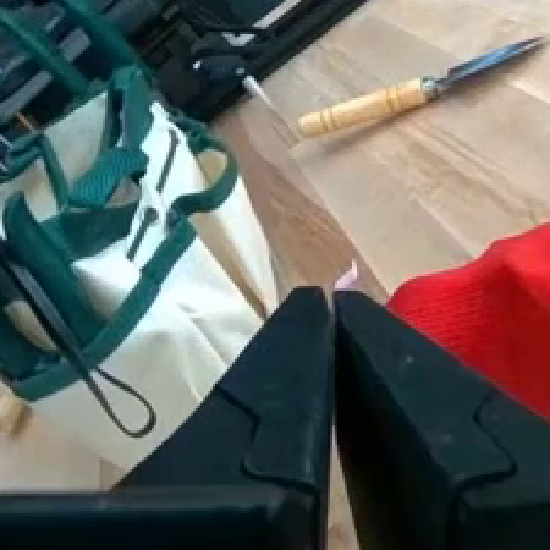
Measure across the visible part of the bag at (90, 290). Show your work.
True size ~ 15.3 cm
Edges: (3, 378), (228, 154)
Apparent size = sqrt((228 - 3)**2 + (378 - 154)**2) = 317 px
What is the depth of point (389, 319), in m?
0.09
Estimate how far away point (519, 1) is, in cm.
56.0
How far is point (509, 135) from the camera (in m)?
0.45
